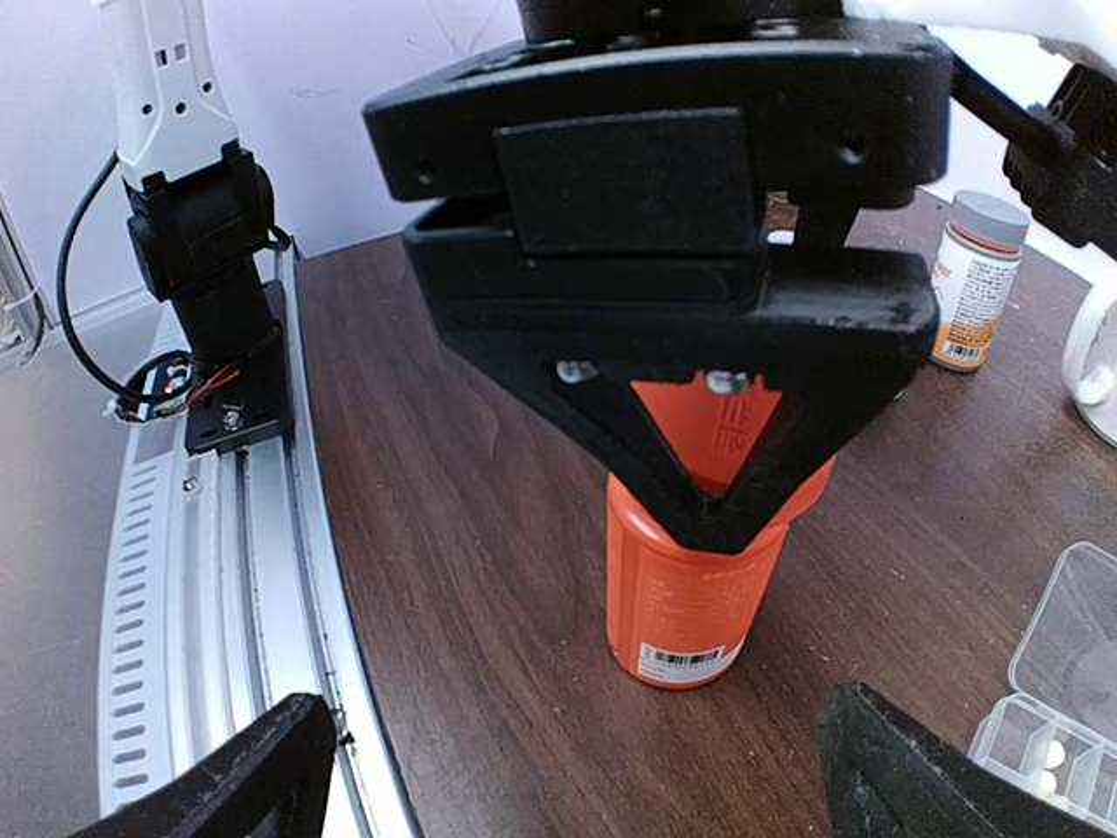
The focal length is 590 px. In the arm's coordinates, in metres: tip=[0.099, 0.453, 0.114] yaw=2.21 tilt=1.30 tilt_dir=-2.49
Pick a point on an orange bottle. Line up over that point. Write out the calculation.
Orange bottle: pixel (681, 610)
Spot straight below the gripper: (595, 835)
Gap right in the picture ≈ 0.027 m
Gap up in the picture ≈ 0.052 m
Picture right, in the arm's axes = (cos(yaw), sin(yaw)) = (cos(2.21), sin(2.21)) = (-0.597, 0.803)
Picture up, in the arm's axes = (-sin(yaw), cos(yaw)) = (-0.803, -0.597)
Move = gap right × picture right + gap up × picture up = 0.027 × (-0.597, 0.803) + 0.052 × (-0.803, -0.597) = (-0.058, -0.009) m
New position = tip + move = (0.099, 0.453) + (-0.058, -0.009) = (0.041, 0.444) m
Length of the move = √((-0.058)² + (-0.009)²) = 0.059 m
Lined up to begin with (within 0.02 m)? 0.059 ≥ 0.02, so no
